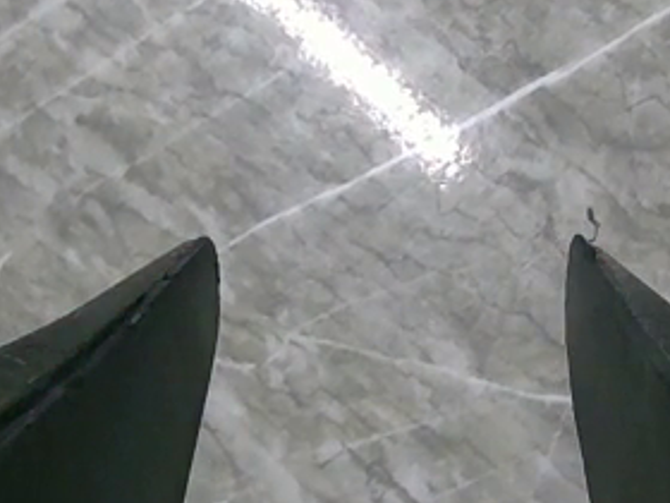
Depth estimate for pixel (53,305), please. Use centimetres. 35.4 cm
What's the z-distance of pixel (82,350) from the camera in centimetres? 10.4 cm
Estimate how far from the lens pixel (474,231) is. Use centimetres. 27.1 cm
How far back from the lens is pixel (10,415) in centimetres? 8.7 cm
